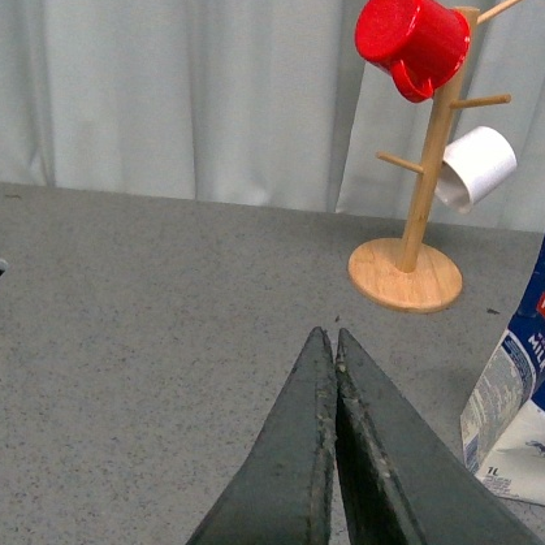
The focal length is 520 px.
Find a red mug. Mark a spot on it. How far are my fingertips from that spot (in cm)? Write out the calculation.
Where the fingertips would meet: at (320, 360), depth ≈ 10.2 cm
Red mug: at (415, 38), depth ≈ 39.6 cm
Ahead = object depth - fingertip depth = 39.6 - 10.2 = 29.4 cm
Right of the fingertips ≈ 9.9 cm
Down from the fingertips ≈ -18.5 cm
Distance = sqrt(ahead^2 + right^2 + down^2) = sqrt(29.4^2 + 9.9^2 + (-18.5)^2) = 36.1 cm
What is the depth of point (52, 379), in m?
0.447
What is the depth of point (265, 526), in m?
0.057
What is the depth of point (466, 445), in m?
0.415
